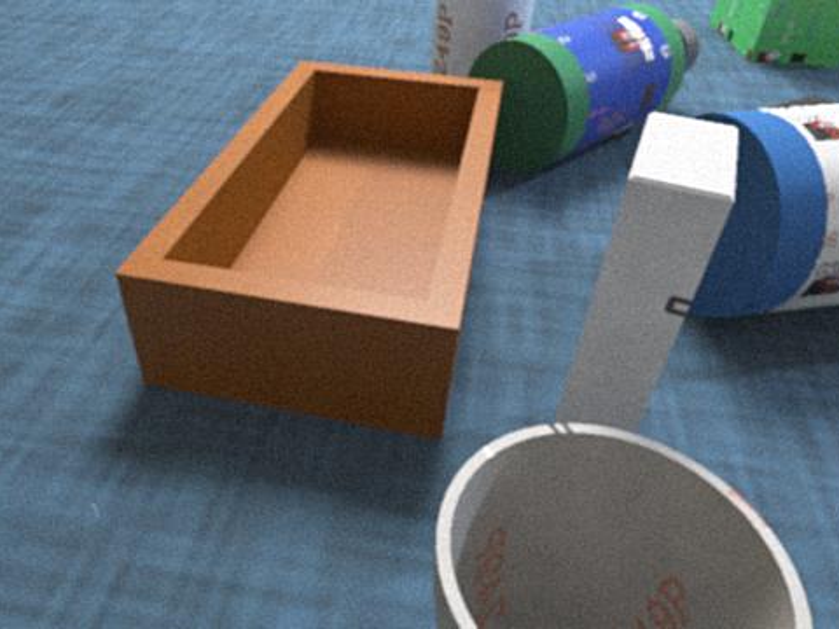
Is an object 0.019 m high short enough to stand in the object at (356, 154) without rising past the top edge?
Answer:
Yes
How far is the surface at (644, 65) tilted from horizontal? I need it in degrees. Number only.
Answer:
61
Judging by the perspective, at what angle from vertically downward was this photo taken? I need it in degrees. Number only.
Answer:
51
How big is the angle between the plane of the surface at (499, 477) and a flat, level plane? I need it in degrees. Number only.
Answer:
86
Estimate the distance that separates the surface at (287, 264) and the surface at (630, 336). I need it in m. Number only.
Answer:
0.130
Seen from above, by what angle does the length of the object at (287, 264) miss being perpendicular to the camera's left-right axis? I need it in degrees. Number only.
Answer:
5
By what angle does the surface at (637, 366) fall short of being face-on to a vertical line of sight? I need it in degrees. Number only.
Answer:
90
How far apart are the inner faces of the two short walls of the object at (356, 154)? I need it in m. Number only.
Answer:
0.152
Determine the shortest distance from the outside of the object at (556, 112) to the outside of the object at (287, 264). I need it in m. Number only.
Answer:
0.005
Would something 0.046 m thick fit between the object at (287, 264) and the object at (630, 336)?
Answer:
No
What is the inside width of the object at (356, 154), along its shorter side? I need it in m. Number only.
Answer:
0.073
